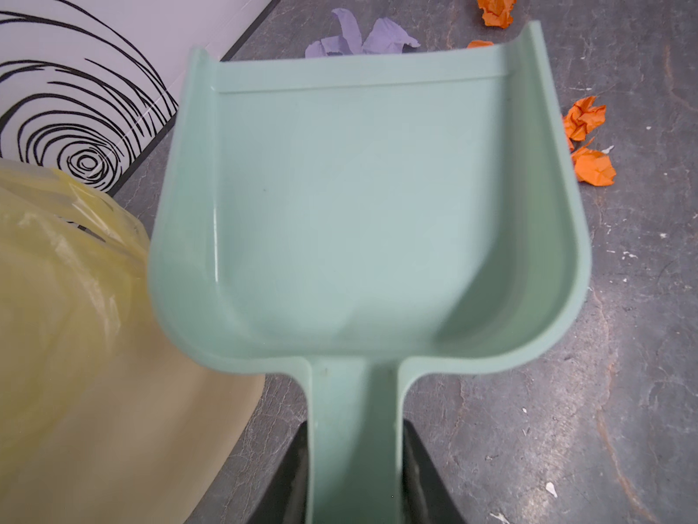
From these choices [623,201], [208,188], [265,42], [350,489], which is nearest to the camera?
[350,489]

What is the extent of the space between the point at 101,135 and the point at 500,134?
19.52 inches

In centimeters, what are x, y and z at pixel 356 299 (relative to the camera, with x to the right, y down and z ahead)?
(0.3, 1.4, 11.7)

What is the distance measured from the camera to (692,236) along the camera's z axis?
281 millimetres

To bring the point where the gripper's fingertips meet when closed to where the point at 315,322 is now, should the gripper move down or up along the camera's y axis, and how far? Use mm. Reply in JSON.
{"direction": "up", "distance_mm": 29}

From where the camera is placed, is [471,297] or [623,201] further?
[623,201]

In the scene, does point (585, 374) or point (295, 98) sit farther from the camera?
point (585, 374)

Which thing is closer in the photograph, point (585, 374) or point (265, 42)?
point (585, 374)

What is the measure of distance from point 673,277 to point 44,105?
691 mm

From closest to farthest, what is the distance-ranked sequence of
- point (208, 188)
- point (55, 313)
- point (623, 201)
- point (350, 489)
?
1. point (350, 489)
2. point (55, 313)
3. point (208, 188)
4. point (623, 201)

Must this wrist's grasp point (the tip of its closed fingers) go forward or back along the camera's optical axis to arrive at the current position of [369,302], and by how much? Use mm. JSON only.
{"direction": "forward", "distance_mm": 23}

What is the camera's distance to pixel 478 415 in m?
0.258

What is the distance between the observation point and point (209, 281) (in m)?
0.119

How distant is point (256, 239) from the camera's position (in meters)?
0.125

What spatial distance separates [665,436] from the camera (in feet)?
0.767

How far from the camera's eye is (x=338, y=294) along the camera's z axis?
0.387ft

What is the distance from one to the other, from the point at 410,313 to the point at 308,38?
0.480m

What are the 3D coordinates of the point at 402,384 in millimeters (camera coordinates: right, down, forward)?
(14, 30, 77)

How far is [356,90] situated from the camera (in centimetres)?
13.0

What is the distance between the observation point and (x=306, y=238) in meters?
0.123

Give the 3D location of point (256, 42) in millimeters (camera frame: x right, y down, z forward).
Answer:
(-141, -316, 460)

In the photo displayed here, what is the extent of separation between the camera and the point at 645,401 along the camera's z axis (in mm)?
243

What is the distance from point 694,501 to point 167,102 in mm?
713

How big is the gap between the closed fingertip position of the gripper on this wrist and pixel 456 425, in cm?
20.8

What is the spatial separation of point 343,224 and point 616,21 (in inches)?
20.57

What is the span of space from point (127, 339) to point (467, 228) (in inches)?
5.75

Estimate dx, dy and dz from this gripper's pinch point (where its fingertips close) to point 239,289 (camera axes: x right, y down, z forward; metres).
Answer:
(-0.047, -0.041, 0.029)
